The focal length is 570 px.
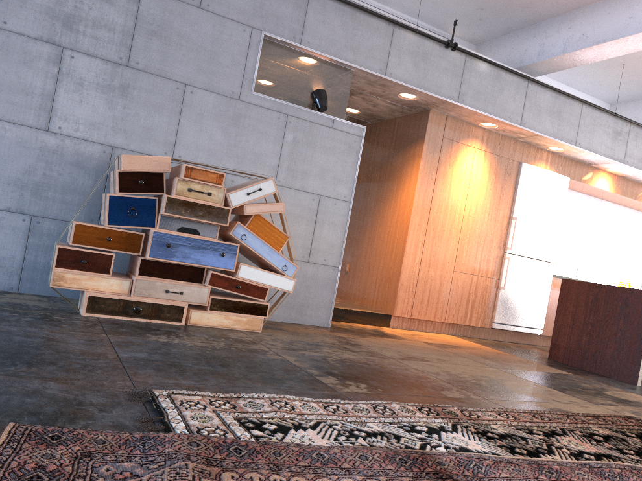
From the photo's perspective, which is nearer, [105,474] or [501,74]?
[105,474]

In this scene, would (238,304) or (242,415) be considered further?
(238,304)

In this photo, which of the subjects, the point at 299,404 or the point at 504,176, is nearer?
the point at 299,404

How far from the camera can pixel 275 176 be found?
18.5ft

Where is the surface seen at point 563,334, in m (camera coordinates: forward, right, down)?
(6.48, 2.79, 1.08)

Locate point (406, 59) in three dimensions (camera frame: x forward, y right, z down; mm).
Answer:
(6235, 930, -1962)

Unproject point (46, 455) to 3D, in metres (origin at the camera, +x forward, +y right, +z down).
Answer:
(1.66, -0.78, 0.62)

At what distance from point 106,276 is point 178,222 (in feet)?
2.21

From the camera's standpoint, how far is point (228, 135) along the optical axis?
17.8 ft

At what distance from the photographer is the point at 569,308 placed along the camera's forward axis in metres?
6.47

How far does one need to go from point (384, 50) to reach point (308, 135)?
1292mm

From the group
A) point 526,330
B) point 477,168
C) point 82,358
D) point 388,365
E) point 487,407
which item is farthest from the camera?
point 526,330

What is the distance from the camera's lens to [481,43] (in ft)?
25.8

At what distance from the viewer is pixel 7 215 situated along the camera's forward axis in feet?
15.4

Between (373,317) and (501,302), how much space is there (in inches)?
76.8

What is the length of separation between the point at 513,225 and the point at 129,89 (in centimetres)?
510

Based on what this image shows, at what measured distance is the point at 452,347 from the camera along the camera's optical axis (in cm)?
613

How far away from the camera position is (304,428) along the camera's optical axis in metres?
2.33

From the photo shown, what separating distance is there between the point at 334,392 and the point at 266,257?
1941mm

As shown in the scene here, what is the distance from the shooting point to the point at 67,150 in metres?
4.85

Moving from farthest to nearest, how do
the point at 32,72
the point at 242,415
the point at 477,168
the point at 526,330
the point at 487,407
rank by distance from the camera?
the point at 526,330, the point at 477,168, the point at 32,72, the point at 487,407, the point at 242,415

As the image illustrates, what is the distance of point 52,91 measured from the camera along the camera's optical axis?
4777 millimetres

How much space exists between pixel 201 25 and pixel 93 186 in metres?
1.73
